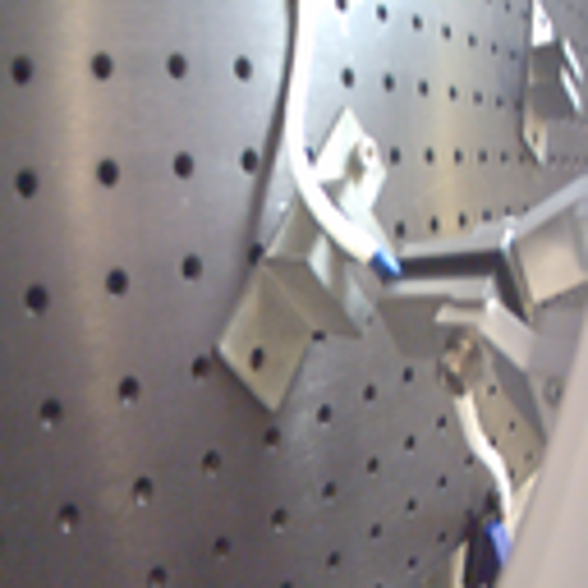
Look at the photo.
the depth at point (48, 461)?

4.8 inches

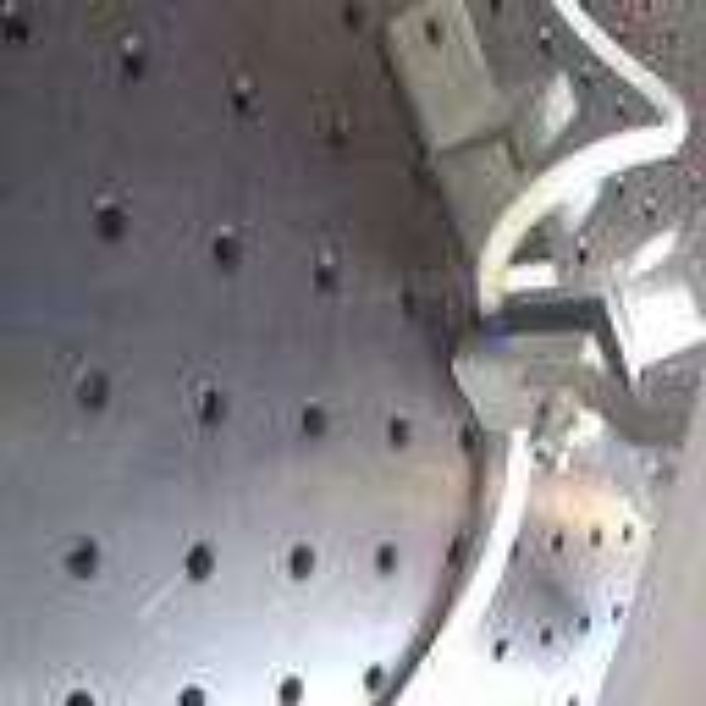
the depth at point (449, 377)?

6.0 inches

